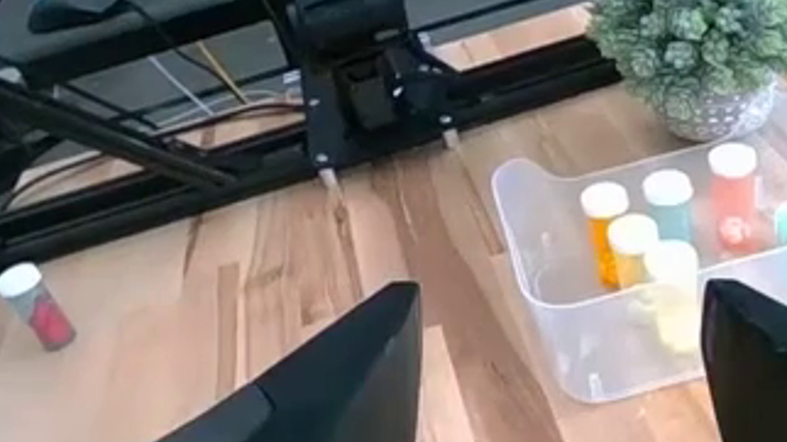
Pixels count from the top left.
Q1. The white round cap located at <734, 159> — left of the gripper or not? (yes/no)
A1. No

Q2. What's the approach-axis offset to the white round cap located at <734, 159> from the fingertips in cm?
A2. 34.2 cm

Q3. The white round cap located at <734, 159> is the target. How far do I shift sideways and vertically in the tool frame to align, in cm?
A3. Right: 12.7 cm; down: 10.0 cm

